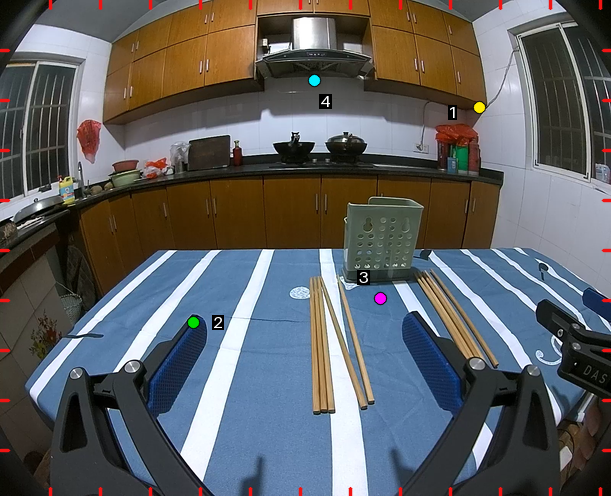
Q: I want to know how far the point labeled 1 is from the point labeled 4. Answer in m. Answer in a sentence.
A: Going straight from the point labeled 1 to the point labeled 4 covers 1.593 m.
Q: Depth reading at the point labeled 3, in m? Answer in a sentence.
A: Along the camera's viewing axis, the point labeled 3 is 0.370 m out.
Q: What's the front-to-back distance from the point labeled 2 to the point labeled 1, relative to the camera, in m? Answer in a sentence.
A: How much farther the point labeled 1 is than the point labeled 2 from the camera: 1.348 m.
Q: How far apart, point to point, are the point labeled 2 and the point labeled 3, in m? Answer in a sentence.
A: Going straight from the point labeled 2 to the point labeled 3 covers 0.326 m.
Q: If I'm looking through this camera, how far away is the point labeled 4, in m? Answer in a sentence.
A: Along the camera's viewing axis, the point labeled 4 is 1.712 m out.
